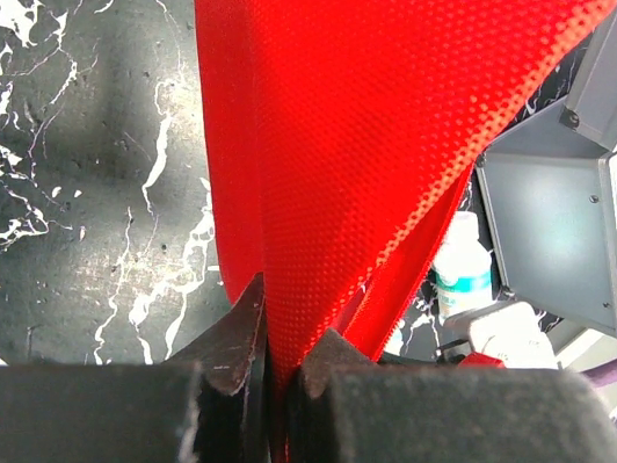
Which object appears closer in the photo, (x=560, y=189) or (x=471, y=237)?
(x=560, y=189)

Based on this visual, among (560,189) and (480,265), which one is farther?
(480,265)

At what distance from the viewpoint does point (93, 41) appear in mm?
251

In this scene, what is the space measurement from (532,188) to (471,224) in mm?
53

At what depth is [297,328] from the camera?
78 millimetres

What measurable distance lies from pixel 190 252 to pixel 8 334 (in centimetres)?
11.9

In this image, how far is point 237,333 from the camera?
0.094 meters

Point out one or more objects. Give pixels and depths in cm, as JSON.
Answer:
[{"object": "kit", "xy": [552, 226], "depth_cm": 36.6}, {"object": "red fabric pouch", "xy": [384, 121], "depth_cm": 6.5}]

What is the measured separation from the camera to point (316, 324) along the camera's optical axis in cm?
7.5

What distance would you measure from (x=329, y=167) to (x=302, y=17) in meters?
0.025

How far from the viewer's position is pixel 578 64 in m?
0.442

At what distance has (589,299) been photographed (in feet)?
1.223

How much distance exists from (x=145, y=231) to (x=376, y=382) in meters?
0.277

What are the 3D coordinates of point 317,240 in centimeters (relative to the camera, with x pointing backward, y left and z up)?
(-7.2, -0.1, -0.1)

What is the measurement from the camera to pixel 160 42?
0.881 ft

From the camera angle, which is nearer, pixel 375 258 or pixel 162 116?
pixel 375 258

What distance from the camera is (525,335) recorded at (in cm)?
22.9

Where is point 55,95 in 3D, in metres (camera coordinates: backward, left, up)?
(-0.248, 0.144, 0.077)
